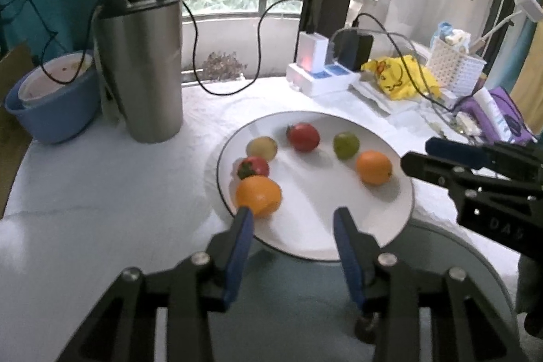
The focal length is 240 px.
I'd like to know the width of the green fruit located at (346, 144).
1. 0.4in
2. 0.7in
3. 1.1in
4. 0.2in
Answer: 3
Distance from camera: which is greater, the white basket located at (455, 71) or the white plate located at (317, 182)?
1. the white basket
2. the white plate
Answer: 1
Which of the green fruit located at (346, 144) and the red tomato located at (254, 165) is at the front, depth-wise?
1. the green fruit
2. the red tomato
Answer: 2
what is distance between the white plate located at (317, 182) and the red tomato located at (254, 165)
1. 2.6in
2. 0.6in
3. 0.3in
4. 1.3in
Answer: 1
